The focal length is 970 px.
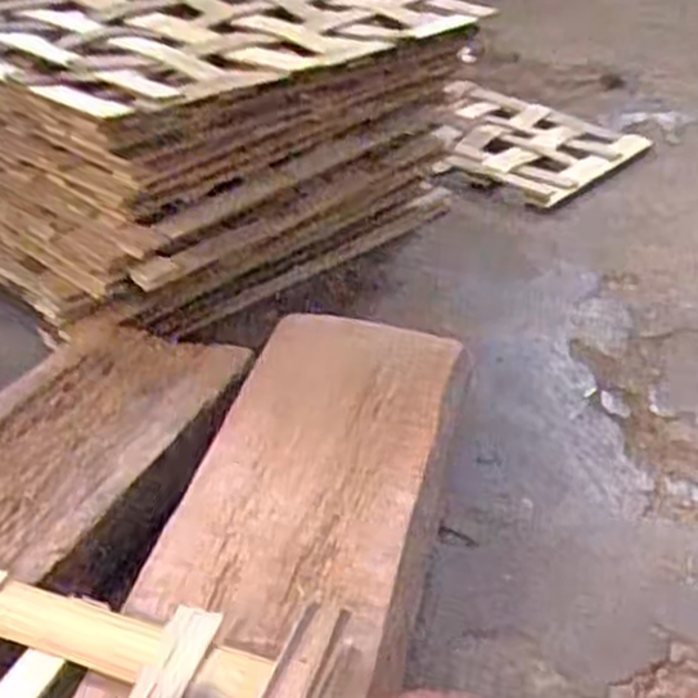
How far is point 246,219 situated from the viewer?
26.20 inches

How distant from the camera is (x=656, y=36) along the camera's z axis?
1251 millimetres

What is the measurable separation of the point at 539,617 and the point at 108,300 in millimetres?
325

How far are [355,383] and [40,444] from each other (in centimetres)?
17.4

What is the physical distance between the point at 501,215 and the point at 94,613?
0.568m

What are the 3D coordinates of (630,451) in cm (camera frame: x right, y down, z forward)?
(17.4, 6.4, 60.3)

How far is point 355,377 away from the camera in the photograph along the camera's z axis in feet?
1.800

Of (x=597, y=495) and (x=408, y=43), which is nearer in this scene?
(x=597, y=495)

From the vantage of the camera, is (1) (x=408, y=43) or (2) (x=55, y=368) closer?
(2) (x=55, y=368)

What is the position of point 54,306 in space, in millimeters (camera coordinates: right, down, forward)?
(-192, -28, 628)

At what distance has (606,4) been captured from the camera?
4.803ft

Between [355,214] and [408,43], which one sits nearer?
[408,43]

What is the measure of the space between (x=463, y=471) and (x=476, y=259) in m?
0.263

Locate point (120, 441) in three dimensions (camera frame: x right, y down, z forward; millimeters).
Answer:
(-120, 49, 504)

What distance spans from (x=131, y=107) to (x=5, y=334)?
0.209m

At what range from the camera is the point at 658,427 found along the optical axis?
0.623m

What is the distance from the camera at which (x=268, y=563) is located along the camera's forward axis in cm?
43.6

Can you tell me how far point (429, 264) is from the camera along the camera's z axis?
0.756 metres

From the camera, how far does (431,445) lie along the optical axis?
50.2 cm

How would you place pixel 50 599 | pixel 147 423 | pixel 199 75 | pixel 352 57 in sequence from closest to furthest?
pixel 50 599
pixel 147 423
pixel 199 75
pixel 352 57

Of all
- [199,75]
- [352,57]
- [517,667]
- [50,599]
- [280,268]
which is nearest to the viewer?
[50,599]

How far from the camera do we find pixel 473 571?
0.506m

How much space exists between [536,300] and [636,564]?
273 mm
